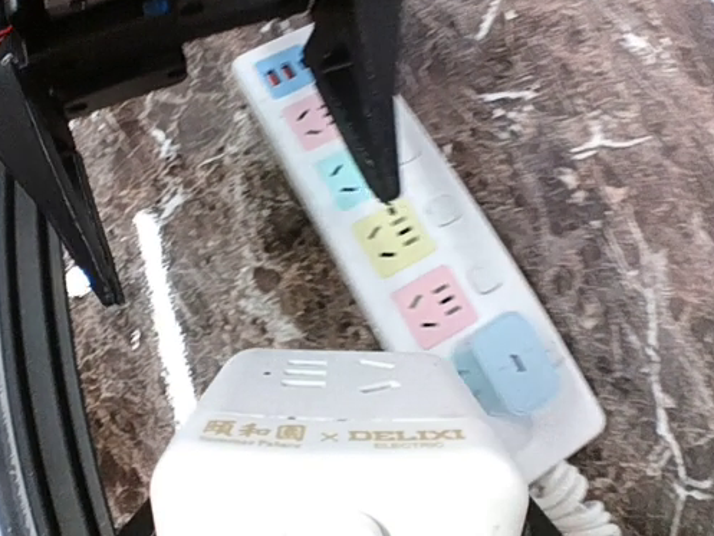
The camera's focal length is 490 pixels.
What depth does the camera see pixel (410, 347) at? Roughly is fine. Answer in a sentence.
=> I'd estimate 24 centimetres.
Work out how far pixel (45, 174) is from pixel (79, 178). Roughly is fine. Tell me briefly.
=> About 3 centimetres.
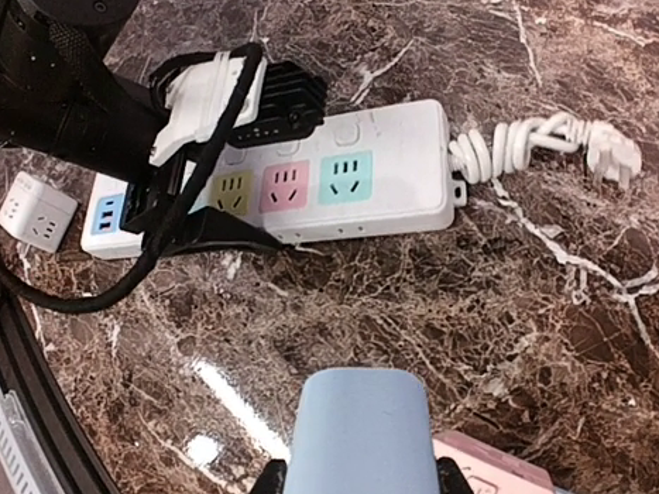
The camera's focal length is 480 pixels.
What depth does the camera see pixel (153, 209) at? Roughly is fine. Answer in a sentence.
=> I'd estimate 25 centimetres.
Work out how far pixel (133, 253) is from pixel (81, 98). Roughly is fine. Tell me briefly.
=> About 17 centimetres.
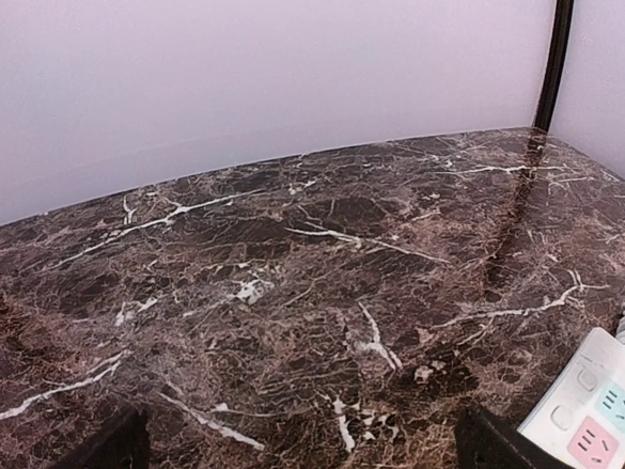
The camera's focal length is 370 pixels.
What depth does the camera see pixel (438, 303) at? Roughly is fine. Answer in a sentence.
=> I'd estimate 30 centimetres.
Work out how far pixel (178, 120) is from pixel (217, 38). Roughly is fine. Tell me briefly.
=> About 12 centimetres.
